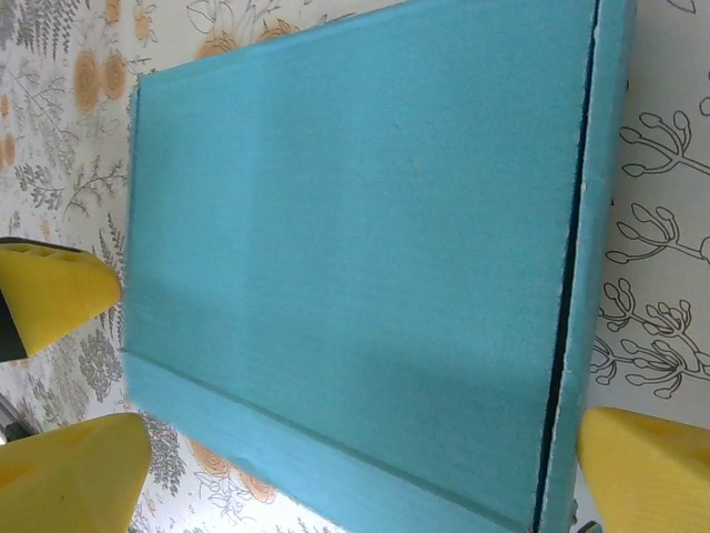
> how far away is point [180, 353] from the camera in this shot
18.0 cm
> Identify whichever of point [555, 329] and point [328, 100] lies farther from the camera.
point [328, 100]
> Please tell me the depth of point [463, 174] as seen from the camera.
10.2 cm
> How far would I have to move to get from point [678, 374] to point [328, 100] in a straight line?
12.0 cm
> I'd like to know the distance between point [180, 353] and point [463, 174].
13.9 cm
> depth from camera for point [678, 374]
11.1 cm
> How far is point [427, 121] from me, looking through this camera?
10.7 cm
